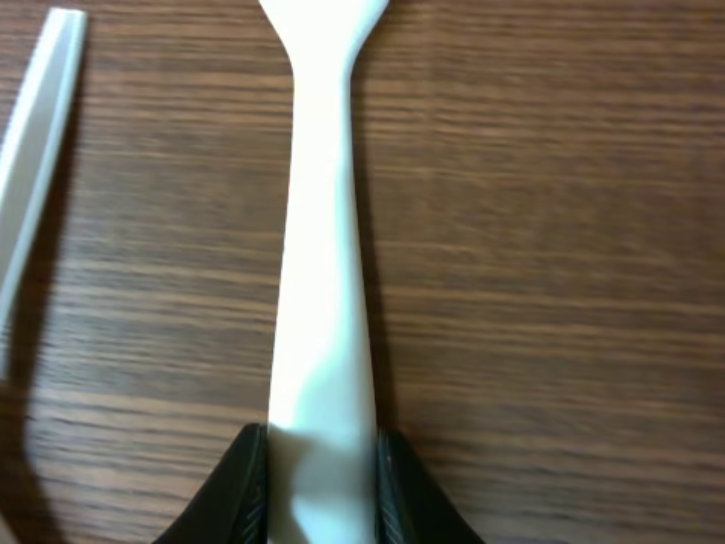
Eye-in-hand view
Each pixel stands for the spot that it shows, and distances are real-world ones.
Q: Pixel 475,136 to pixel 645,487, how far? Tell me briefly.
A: Best guess: 81 millimetres.
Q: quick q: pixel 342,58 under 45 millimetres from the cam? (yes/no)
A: no
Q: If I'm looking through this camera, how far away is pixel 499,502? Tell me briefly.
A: About 102 millimetres.
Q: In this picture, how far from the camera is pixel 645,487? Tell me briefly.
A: It's 104 millimetres away.
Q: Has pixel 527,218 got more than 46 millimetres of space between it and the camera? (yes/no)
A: yes
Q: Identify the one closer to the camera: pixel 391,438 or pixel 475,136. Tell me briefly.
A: Going with pixel 391,438.
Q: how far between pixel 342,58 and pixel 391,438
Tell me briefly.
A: I get 80 millimetres.
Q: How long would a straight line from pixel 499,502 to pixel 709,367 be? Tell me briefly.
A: I get 52 millimetres.
